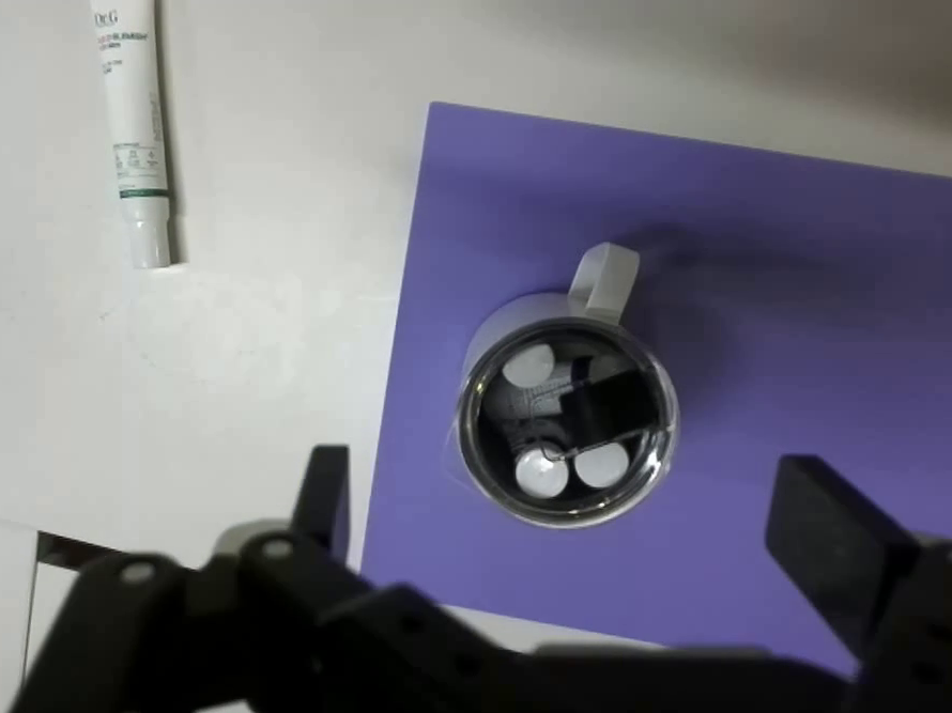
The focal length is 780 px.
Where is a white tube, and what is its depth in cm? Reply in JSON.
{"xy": [135, 119], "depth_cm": 37.3}
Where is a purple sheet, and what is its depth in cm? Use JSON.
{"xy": [884, 353], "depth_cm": 38.7}
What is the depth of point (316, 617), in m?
0.097
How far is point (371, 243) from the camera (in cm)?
39.5
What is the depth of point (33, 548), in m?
0.452
